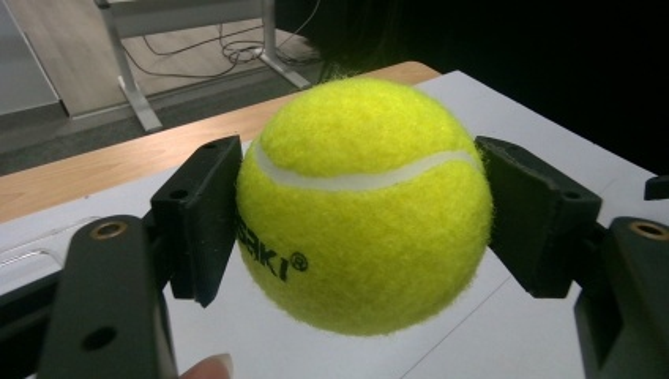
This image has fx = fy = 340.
The tennis ball measures 7cm across.
